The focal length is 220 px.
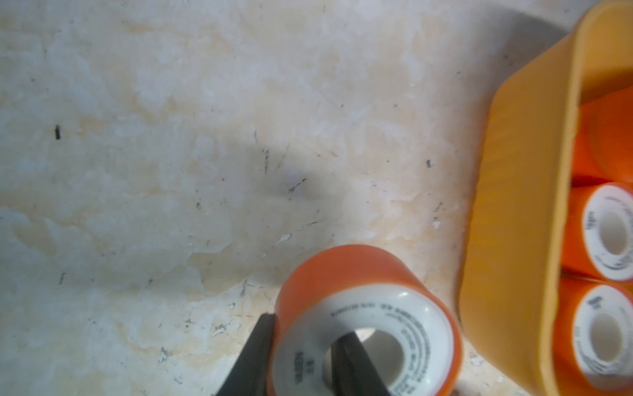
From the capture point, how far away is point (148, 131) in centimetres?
15.1

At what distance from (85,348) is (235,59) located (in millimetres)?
203

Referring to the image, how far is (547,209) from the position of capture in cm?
11.4

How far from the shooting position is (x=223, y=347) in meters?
0.145

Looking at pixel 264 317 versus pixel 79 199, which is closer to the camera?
pixel 264 317

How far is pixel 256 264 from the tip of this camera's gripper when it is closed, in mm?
68

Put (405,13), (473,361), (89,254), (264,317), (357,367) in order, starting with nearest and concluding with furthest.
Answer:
(357,367) < (264,317) < (89,254) < (473,361) < (405,13)

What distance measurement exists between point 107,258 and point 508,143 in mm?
275

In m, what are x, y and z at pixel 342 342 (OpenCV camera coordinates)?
(0.011, 0.044, 0.073)

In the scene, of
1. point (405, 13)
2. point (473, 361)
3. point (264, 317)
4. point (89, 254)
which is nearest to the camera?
point (264, 317)

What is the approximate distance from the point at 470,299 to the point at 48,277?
27.5 cm

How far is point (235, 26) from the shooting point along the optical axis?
166 millimetres

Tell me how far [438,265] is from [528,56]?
0.656ft

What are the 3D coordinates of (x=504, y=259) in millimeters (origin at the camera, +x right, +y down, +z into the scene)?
(117, 34, 132)

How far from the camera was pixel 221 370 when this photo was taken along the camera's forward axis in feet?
0.470

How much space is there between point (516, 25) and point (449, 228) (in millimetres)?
191

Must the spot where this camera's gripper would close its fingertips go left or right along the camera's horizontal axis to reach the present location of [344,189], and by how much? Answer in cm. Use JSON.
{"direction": "right", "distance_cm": 2.7}

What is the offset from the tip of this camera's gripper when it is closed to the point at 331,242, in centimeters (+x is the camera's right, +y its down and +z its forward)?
(1.7, -2.0, 6.6)

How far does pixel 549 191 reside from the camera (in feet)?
0.378

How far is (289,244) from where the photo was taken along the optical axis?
15.7 centimetres

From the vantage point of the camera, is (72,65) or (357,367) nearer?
(357,367)

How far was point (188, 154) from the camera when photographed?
15.3 cm

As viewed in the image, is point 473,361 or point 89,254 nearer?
point 89,254

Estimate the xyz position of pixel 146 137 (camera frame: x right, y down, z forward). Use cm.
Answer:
(-11.0, -3.9, 15.1)

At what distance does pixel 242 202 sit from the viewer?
155 mm

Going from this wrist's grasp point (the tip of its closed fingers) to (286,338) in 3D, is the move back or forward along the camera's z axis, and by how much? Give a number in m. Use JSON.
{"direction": "back", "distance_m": 0.025}

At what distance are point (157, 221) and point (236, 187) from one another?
5.4cm
